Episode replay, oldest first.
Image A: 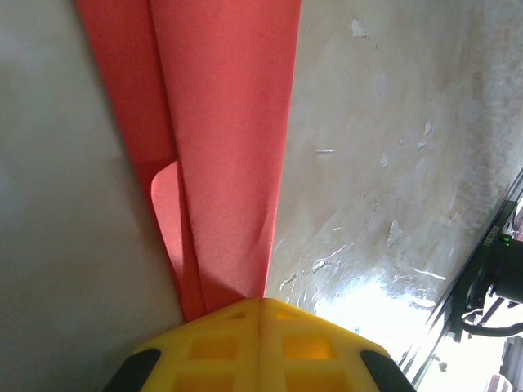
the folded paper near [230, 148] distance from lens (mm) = 75
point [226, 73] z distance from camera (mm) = 71
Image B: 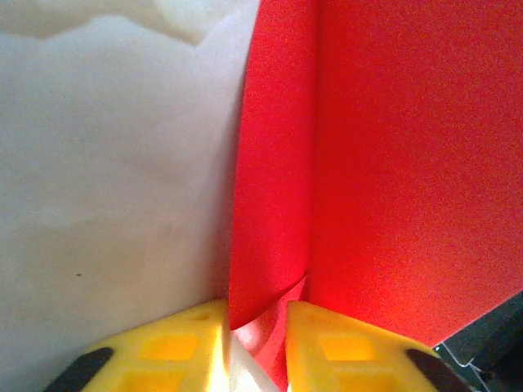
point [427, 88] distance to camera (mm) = 74
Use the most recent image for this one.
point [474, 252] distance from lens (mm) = 78
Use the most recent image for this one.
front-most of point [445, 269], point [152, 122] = point [152, 122]
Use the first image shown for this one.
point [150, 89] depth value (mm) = 61
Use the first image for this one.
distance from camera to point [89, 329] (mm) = 62
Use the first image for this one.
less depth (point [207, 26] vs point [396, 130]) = point [207, 26]
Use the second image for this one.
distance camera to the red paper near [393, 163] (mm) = 84
